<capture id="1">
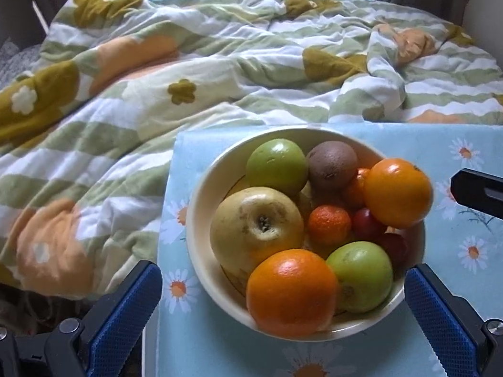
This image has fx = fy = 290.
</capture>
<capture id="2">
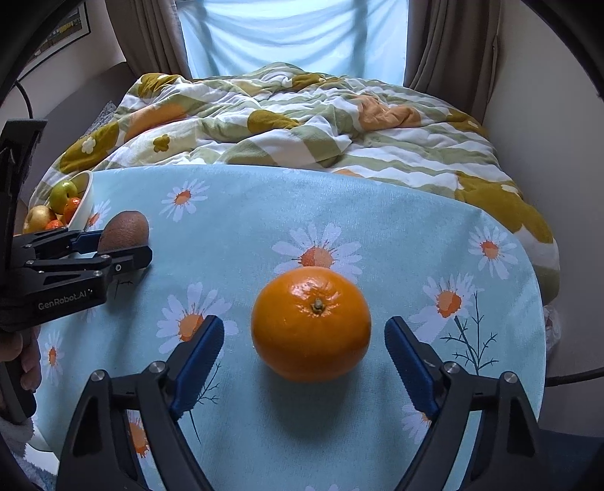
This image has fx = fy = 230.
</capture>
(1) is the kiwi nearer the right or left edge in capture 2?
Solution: Left.
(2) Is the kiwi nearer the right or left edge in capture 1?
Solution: Right.
